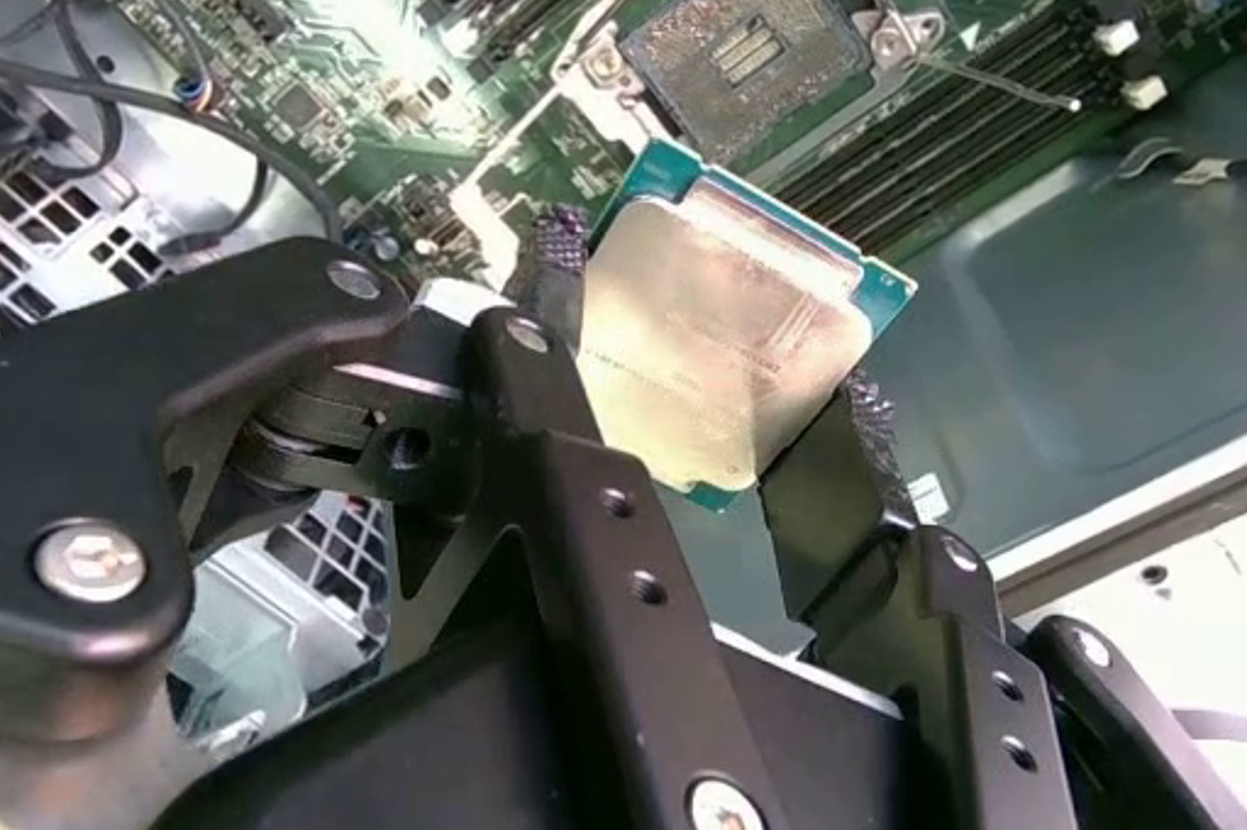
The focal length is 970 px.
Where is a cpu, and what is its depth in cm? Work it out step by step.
Position in the image: (718, 335)
Edge pixels: (586, 260), (823, 402)
Size in the image = sqrt((823 - 586)^2 + (402 - 260)^2) = 276 px
Actual size ≈ 4.2 cm
Depth = focal length * actual size / size in the image = 970 * 4.2 / 276 = 14.8 cm
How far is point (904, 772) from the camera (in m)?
0.085
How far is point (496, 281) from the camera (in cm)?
33.8
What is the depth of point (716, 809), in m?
0.063
